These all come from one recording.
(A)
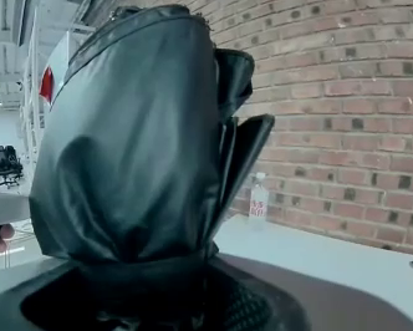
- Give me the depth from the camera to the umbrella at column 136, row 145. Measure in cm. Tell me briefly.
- Roughly 7.2 cm.
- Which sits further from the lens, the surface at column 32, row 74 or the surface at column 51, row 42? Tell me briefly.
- Probably the surface at column 51, row 42.
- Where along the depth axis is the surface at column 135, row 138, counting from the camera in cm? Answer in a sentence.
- The camera is 7.2 cm from the surface at column 135, row 138.
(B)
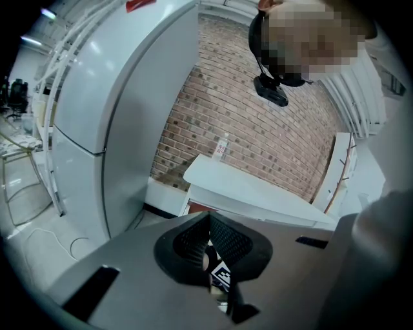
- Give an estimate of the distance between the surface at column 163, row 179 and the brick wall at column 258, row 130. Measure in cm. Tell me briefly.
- Estimated: 95.8 cm.
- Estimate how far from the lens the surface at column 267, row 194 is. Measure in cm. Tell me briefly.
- About 41.9 cm from the camera.
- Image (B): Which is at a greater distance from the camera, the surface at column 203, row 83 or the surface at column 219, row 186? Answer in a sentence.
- It's the surface at column 203, row 83.
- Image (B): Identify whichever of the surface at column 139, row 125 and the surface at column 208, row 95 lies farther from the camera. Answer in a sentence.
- The farther one is the surface at column 208, row 95.
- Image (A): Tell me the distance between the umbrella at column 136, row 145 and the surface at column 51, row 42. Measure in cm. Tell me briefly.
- Somewhere around 152.6 cm.
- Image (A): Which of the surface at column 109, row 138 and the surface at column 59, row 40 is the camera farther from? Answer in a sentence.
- My answer is the surface at column 59, row 40.
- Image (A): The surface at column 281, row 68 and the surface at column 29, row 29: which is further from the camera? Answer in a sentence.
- The surface at column 29, row 29 sits farther back.
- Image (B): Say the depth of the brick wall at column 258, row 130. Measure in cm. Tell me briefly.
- 78.0 cm, roughly.
